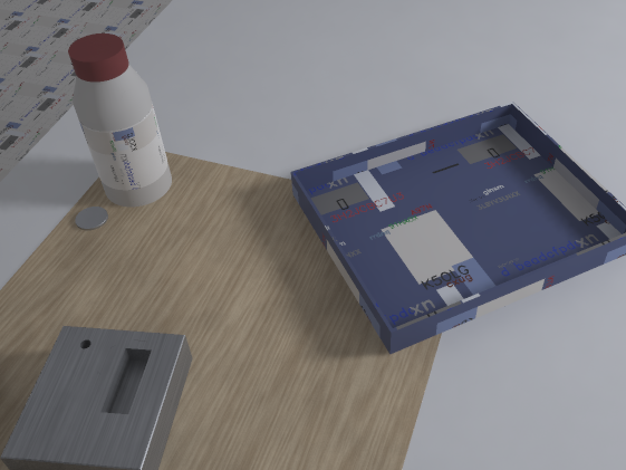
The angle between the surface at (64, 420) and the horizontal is 0 degrees.
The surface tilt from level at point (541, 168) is 0 degrees.
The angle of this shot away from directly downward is 43 degrees.
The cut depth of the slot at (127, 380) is 0.01 m.
